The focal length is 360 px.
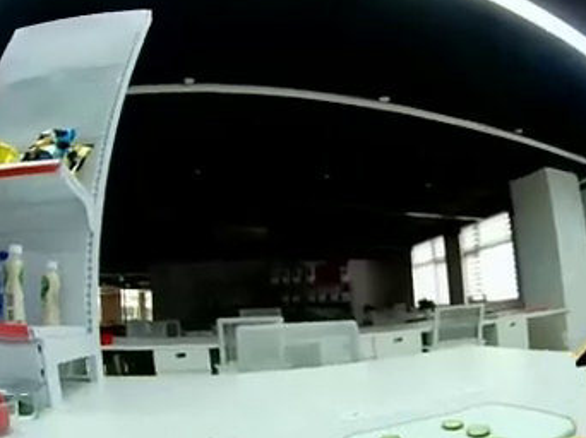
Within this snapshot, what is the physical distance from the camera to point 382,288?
4.75 m

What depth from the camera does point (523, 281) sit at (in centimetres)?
407.5

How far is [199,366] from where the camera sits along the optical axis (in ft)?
7.37

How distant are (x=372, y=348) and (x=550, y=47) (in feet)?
9.37

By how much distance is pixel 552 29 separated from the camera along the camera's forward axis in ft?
5.25

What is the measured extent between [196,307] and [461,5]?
4043mm

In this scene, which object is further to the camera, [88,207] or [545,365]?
[88,207]

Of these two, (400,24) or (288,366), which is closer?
(288,366)

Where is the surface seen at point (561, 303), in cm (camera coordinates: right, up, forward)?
(317.1, -96.8, 337.8)

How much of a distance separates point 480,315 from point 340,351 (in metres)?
1.89

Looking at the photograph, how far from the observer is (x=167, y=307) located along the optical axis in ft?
13.57

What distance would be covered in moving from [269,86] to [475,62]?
1706 millimetres

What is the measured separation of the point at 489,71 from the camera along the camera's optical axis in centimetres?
262.8

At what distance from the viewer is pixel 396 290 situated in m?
4.77

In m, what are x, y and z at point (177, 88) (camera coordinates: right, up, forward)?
(-0.954, 1.021, 2.627)

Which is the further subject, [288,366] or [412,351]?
[412,351]

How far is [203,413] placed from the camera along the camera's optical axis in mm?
603

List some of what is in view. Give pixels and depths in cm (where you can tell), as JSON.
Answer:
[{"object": "white shelf", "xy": [41, 177]}, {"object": "white table", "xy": [264, 416], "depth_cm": 57.7}]
